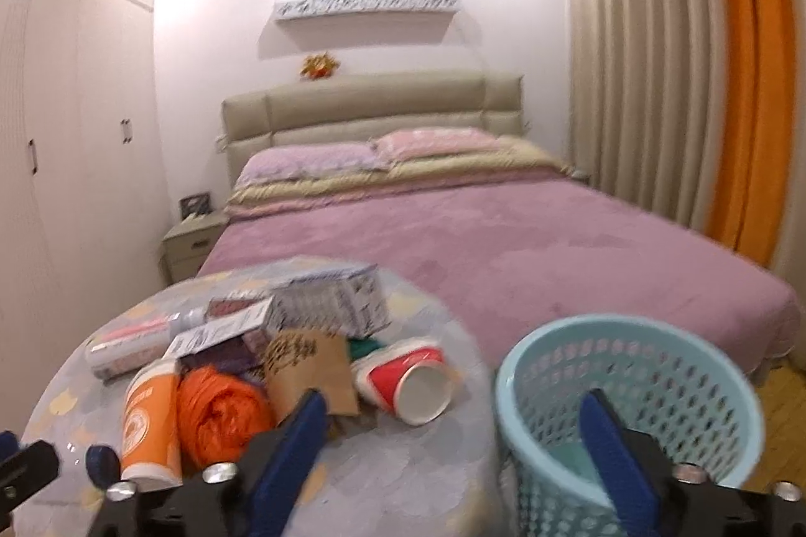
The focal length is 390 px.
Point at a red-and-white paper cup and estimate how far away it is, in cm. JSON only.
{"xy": [403, 378], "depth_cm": 26.6}
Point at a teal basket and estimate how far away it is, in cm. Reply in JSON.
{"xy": [670, 384], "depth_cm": 40.7}
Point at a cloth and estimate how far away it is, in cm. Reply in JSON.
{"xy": [400, 530], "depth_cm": 20.7}
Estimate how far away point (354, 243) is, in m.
1.13
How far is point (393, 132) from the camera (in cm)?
201.1
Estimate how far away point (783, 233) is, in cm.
118.3
